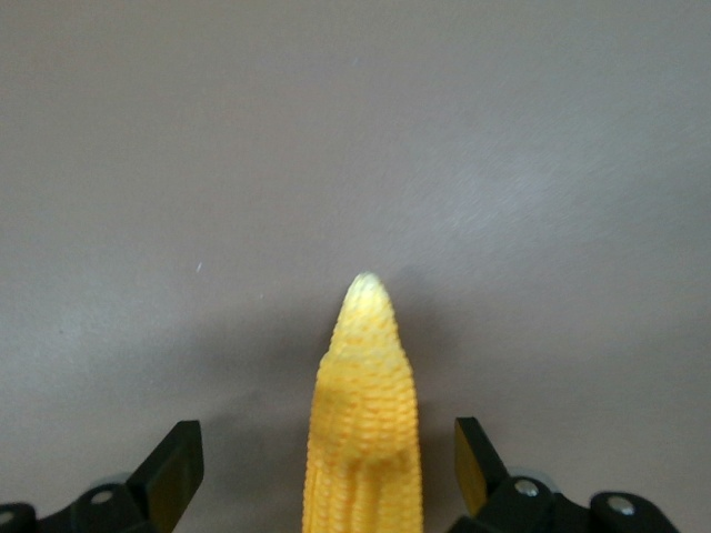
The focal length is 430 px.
what depth is point (547,20) at
(Unit: centimetres) A rough figure will do. Leave out the unit.
=> 19
How far into the scene is point (106,290), counting from the camera in centimetres? A rough figure will do. Leave out the unit.
=> 21
Please estimate how far point (547,20) lies from point (659,227). (Unit: centimetres) A rough figure will do. Leave out the unit.
=> 10
Say the depth of point (633,116). (Unit: centimetres) A rough figure will do. Leave out the unit.
=> 18
